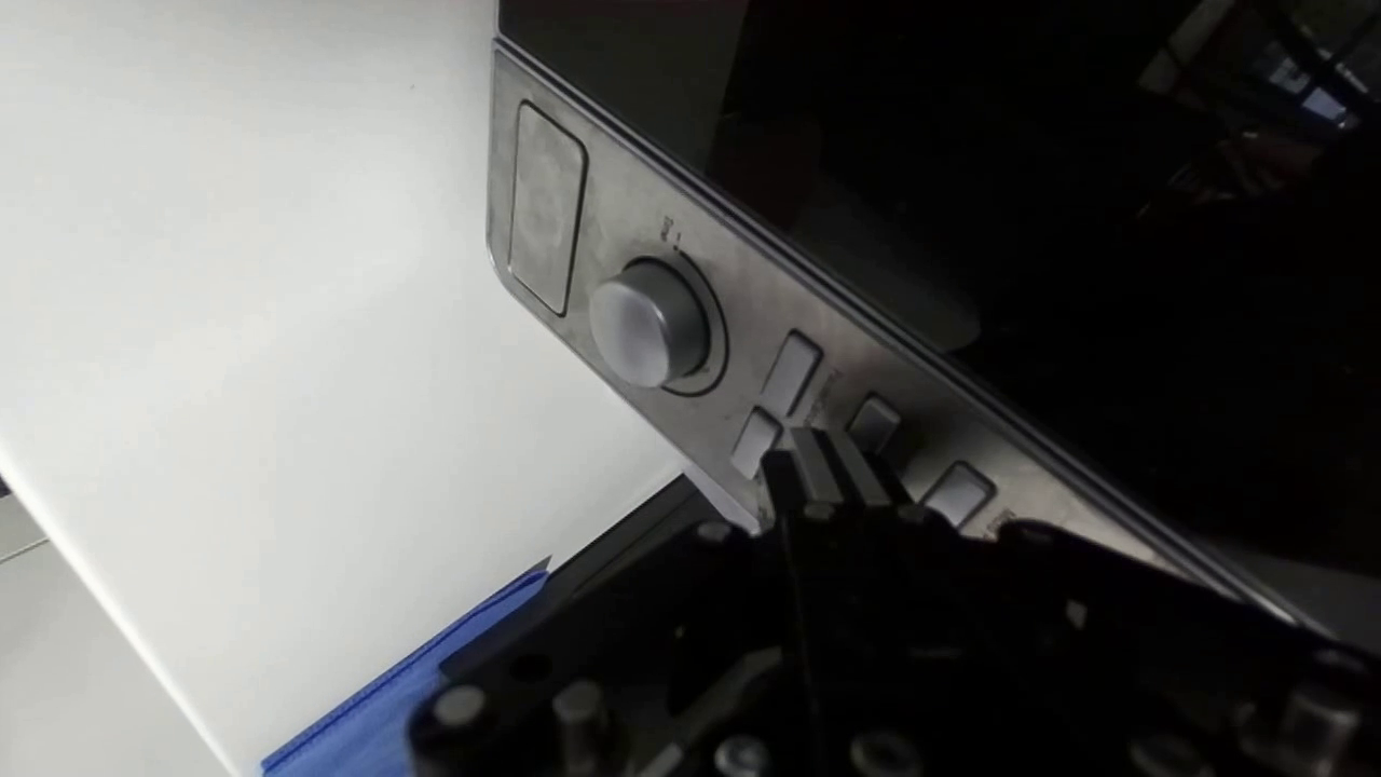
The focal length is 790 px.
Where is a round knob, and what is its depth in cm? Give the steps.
Location: (646, 324)
Endpoints: (619, 274), (679, 378)
Apparent size = √((679 − 619)² + (378 − 274)²) = 120 px
True size ≈ 3.0 cm
Distance from the camera = focal length × true size / apparent size = 790 × 3.0 / 120 = 19.8 cm
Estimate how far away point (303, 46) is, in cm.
18.4
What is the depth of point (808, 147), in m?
0.152
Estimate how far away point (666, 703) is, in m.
0.107
